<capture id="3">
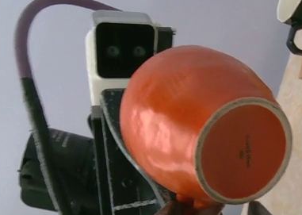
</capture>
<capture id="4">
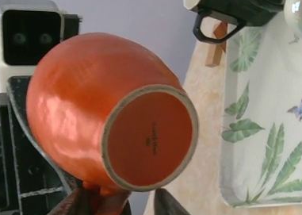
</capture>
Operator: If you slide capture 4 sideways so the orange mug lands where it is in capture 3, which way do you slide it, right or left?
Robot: right
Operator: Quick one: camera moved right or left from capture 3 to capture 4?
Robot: right
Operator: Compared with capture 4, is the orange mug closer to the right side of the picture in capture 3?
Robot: yes
